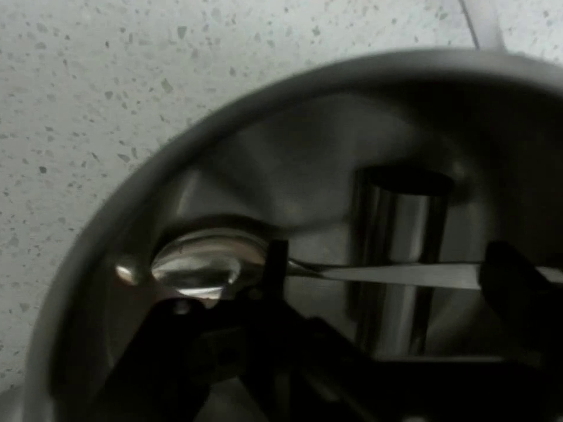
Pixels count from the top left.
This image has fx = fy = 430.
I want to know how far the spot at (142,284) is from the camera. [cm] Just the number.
19.1

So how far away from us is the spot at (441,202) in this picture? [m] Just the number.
0.163

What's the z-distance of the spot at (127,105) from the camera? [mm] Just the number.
174

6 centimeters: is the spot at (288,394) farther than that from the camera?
yes

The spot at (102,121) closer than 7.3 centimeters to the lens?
no

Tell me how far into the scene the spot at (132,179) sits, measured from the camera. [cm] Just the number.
18.2

